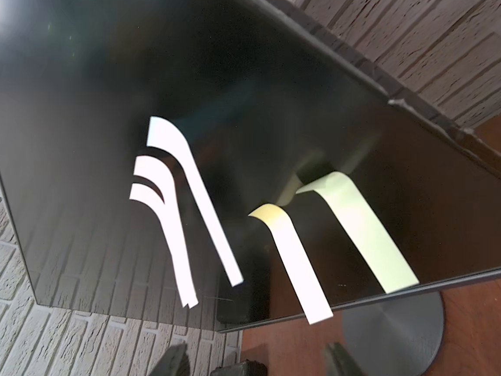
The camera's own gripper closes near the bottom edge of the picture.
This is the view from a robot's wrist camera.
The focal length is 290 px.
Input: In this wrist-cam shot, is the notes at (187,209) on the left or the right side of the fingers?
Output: Left.
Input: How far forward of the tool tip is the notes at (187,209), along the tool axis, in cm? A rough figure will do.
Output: 10 centimetres.
